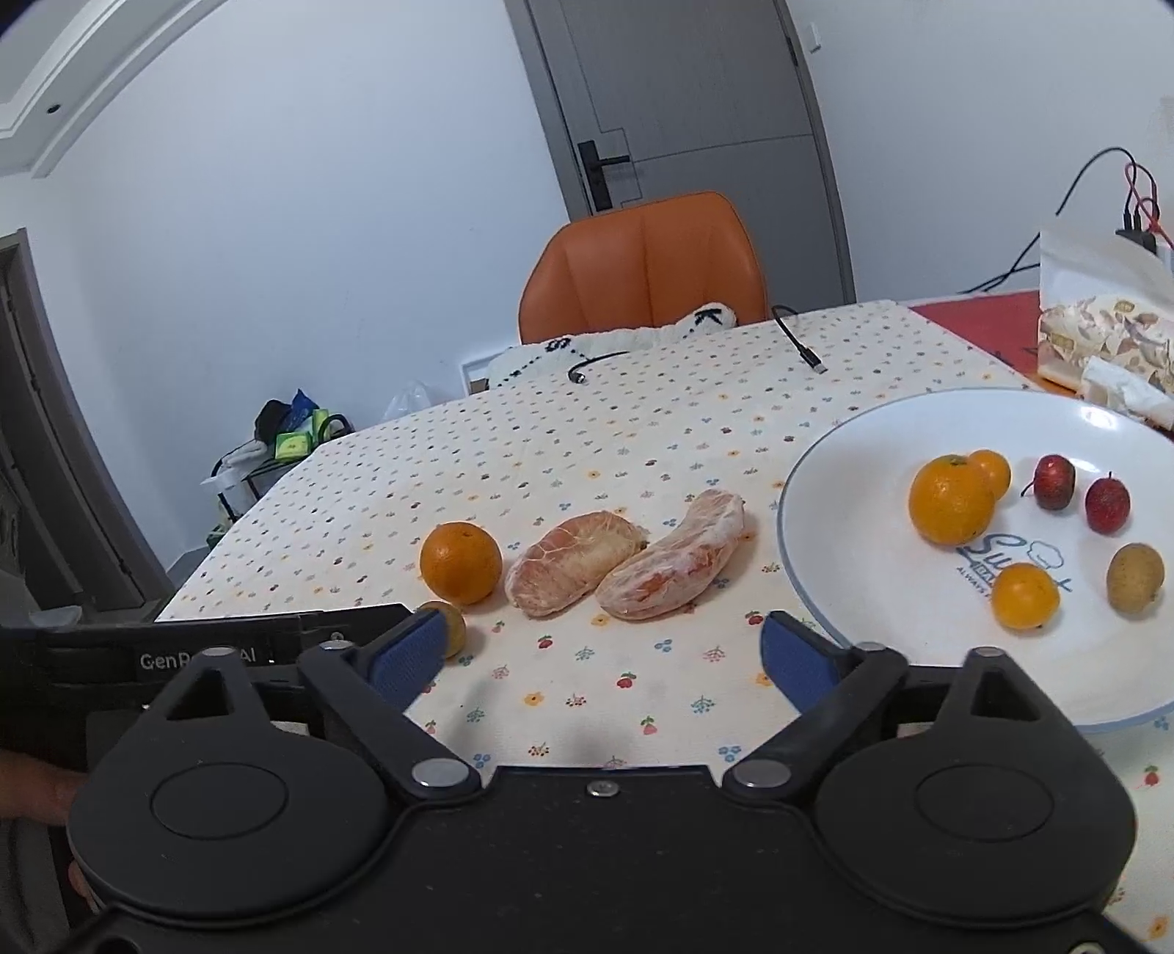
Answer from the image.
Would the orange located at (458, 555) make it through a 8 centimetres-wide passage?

yes

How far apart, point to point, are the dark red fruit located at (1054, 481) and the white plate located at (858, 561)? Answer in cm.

10.3

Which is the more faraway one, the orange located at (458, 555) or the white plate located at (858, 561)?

orange

